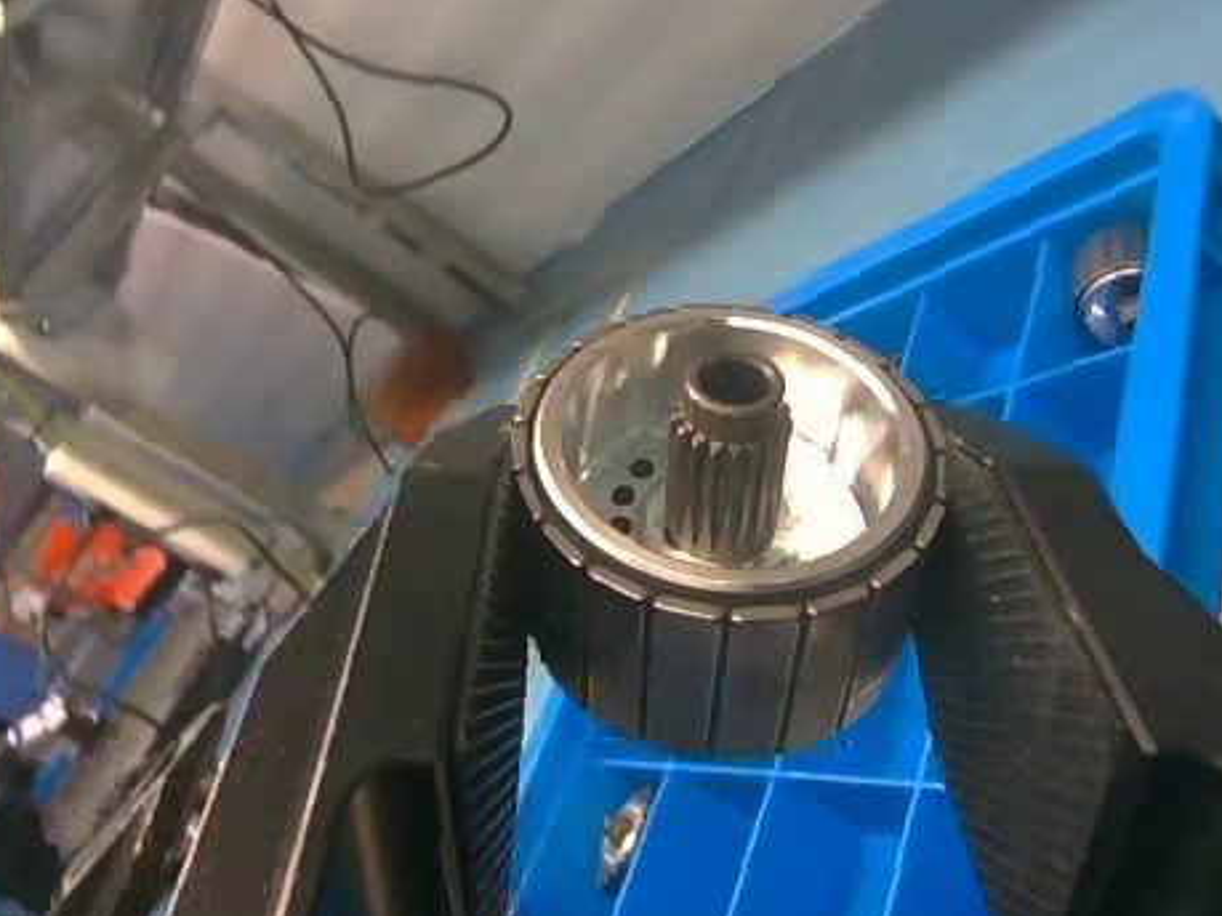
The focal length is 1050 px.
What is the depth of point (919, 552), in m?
0.08
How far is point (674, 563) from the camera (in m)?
0.07
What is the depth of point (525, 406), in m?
0.09
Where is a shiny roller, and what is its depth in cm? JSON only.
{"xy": [728, 544], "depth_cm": 8.1}
